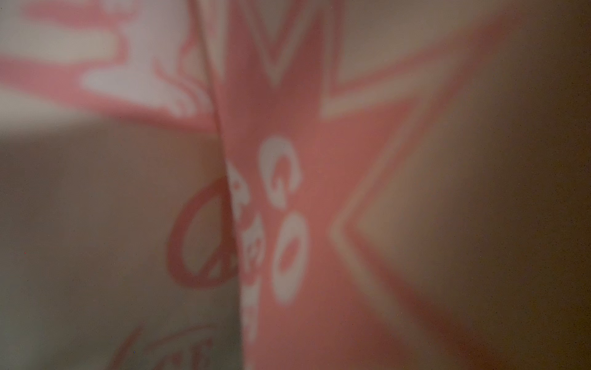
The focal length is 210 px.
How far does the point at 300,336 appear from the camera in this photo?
52mm

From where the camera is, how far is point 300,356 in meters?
0.051

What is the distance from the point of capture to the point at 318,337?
48mm

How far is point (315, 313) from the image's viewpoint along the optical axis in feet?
0.164
